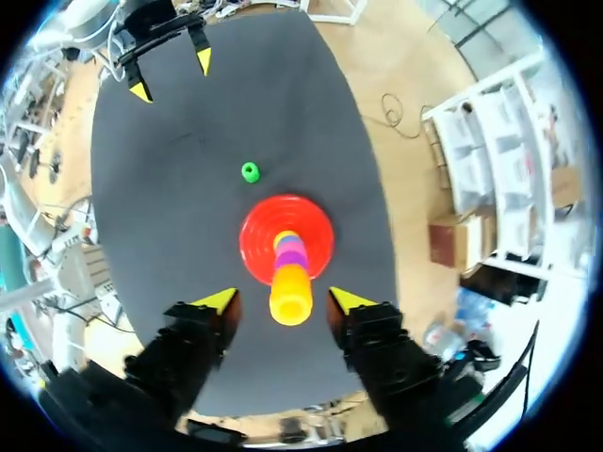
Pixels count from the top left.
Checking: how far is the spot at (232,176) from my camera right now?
It's roughly 35.5 cm from the lens.

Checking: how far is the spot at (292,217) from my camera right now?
It's roughly 34.9 cm from the lens.

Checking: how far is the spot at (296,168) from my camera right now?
It's roughly 36.4 cm from the lens.

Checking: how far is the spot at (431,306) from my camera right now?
It's roughly 123.5 cm from the lens.

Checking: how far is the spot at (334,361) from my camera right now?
It's roughly 40.6 cm from the lens.

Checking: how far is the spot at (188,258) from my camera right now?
It's roughly 35.8 cm from the lens.

